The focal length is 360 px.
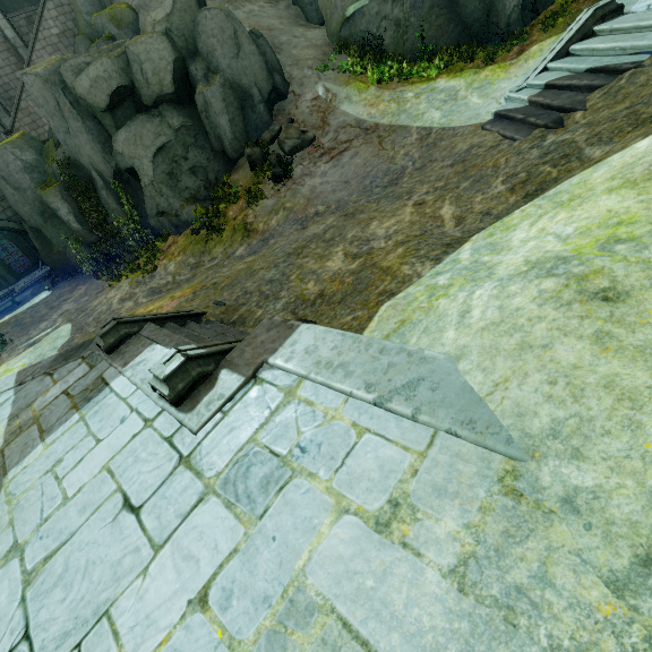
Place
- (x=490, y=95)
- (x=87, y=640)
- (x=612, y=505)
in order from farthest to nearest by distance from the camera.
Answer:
(x=490, y=95)
(x=87, y=640)
(x=612, y=505)

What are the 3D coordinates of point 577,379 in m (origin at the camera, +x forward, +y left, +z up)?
(2.37, -1.61, -0.35)

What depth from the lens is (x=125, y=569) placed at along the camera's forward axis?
2.88m

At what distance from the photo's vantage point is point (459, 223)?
6924 mm

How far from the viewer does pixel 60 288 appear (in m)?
20.6

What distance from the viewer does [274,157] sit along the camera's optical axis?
45.7ft

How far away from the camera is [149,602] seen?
2576mm

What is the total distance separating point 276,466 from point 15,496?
12.3 ft

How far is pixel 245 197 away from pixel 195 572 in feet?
43.4

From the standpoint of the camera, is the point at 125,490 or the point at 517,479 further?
the point at 125,490

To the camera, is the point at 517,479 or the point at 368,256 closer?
the point at 517,479

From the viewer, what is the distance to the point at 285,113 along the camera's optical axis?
1505 centimetres

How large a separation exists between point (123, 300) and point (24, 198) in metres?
10.7

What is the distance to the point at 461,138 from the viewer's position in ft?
34.2

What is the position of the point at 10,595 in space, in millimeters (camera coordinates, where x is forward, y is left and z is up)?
(3148, 2871, -2460)

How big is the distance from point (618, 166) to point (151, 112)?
55.0 feet

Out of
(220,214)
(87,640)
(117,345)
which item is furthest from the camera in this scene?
(220,214)

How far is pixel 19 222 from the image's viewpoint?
19.7 m

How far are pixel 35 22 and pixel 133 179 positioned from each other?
11.9 metres

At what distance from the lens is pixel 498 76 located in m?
12.1

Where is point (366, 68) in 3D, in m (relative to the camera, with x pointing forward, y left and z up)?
(14.86, -1.59, 10.32)

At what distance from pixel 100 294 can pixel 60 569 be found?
15043 millimetres
